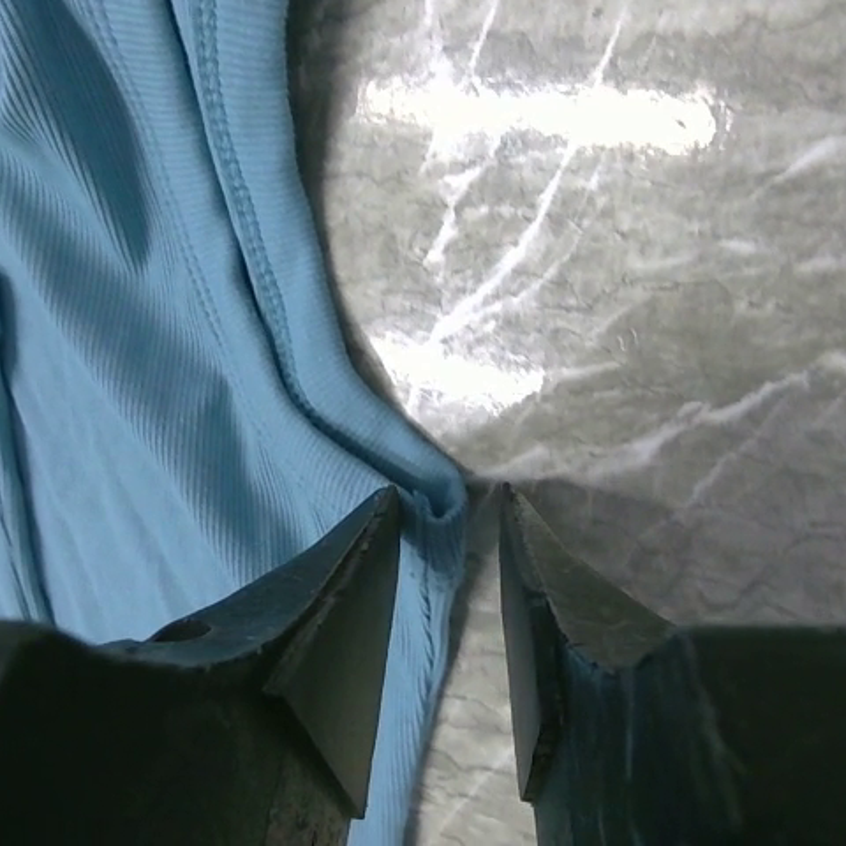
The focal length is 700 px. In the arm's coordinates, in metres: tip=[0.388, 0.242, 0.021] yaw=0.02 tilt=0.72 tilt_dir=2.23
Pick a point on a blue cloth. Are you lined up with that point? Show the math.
Blue cloth: pixel (134, 413)
Going straight down, the gripper lands at: (460, 495)
Gap right in the image ≈ -0.089 m
Gap up in the image ≈ 0.010 m
Image right, in the arm's axes = (cos(yaw), sin(yaw)) = (cos(0.02), sin(0.02)) = (1.000, 0.020)
Image up, in the arm's axes = (-sin(yaw), cos(yaw)) = (-0.020, 1.000)
Move = gap right × image right + gap up × image up = -0.089 × (1.000, 0.020) + 0.010 × (-0.020, 1.000) = (-0.089, 0.008) m
Target = tip + move = (0.388, 0.242) + (-0.089, 0.008) = (0.299, 0.250) m
Length of the move = √((-0.089)² + 0.008²) = 0.089 m
Lined up (within 0.02 m)? 0.089 ≥ 0.02, so no
